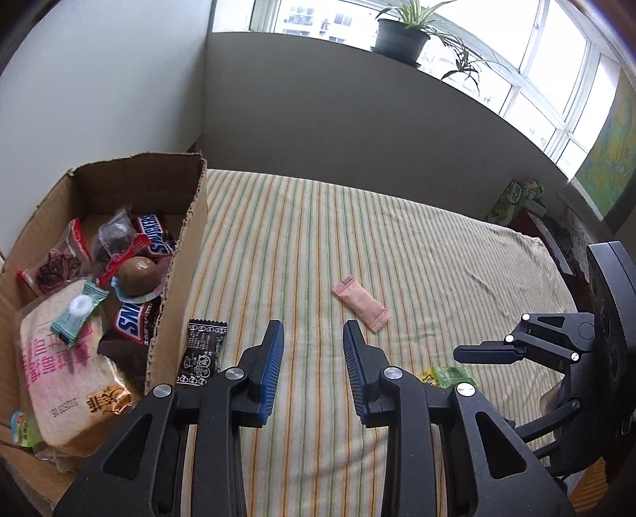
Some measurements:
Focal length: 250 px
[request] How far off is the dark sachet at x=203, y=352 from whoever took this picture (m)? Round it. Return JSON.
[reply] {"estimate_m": 0.13}
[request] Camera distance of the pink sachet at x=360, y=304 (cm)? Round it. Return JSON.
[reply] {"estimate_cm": 19}
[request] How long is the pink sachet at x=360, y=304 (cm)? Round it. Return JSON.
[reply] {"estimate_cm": 5}
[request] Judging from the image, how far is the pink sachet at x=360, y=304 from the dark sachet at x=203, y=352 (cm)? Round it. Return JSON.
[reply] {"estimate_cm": 12}
